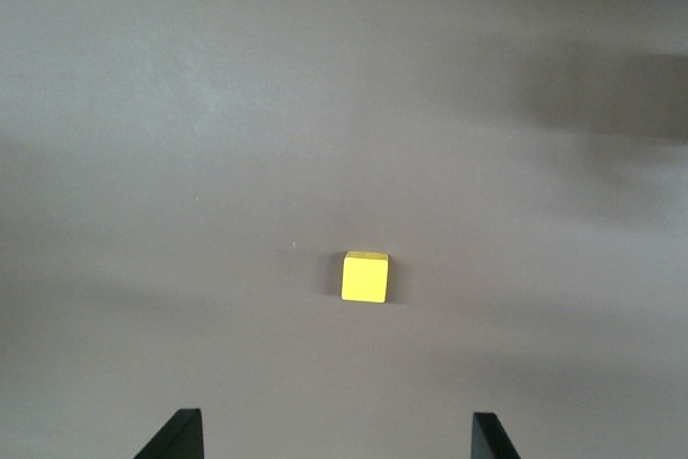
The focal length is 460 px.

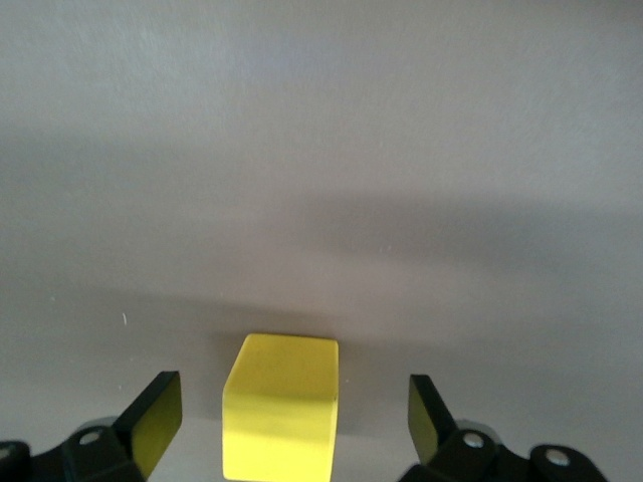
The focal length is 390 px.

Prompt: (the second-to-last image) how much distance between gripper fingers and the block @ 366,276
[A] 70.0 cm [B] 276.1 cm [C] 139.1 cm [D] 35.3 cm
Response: D

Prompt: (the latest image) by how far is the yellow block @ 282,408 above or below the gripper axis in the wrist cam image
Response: down 0.8 cm

